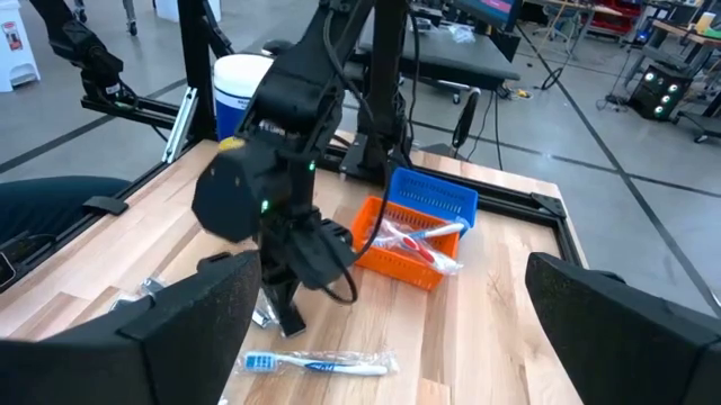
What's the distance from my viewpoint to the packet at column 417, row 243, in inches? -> Around 20.4in.
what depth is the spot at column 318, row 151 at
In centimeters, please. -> Around 32.8cm.
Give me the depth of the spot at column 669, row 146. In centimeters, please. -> Around 350.7cm.
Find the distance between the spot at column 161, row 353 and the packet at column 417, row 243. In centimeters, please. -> Around 47.0cm.
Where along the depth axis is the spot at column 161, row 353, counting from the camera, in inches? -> Around 2.5in.
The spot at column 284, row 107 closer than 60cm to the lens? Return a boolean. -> True
